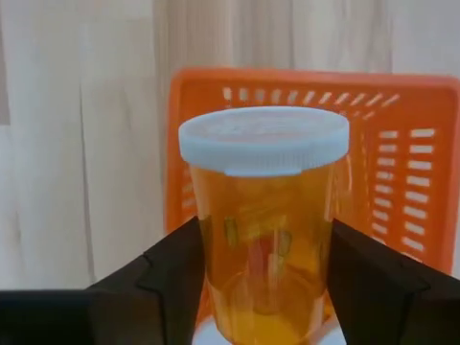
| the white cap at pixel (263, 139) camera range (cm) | 6.9 |
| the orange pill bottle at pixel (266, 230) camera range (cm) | 7.8 |
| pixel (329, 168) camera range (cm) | 7.5 |
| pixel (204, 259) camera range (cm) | 9.4 |
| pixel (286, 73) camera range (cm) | 11.8 |
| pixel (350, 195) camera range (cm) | 17.0 |
